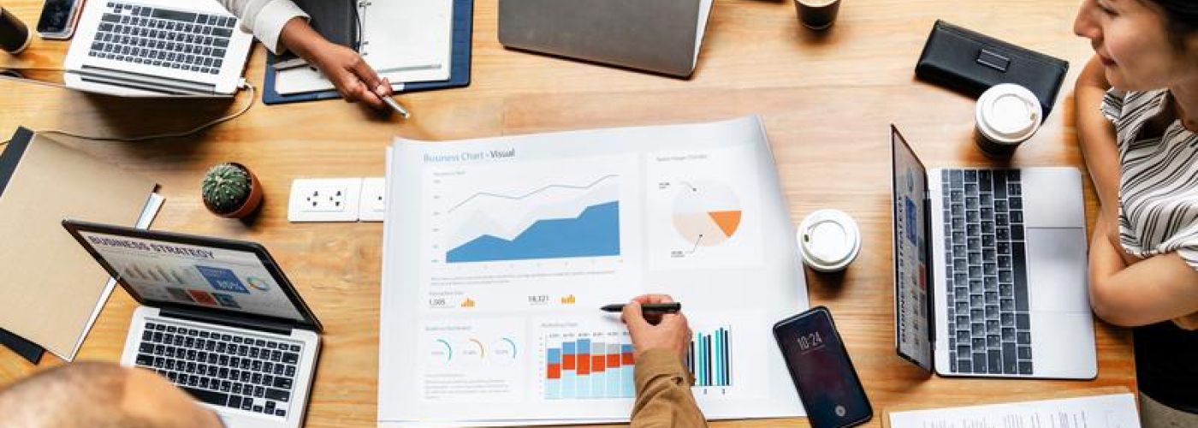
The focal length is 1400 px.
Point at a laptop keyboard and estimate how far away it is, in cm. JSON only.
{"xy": [986, 272], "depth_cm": 187.0}
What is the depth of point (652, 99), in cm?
204.4
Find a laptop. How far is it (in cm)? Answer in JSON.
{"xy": [991, 271], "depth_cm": 186.8}
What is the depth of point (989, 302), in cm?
185.6
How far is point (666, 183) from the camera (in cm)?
198.8
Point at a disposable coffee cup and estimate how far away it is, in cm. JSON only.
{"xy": [1006, 119], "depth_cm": 187.7}
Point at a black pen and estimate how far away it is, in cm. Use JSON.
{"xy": [647, 307], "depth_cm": 191.8}
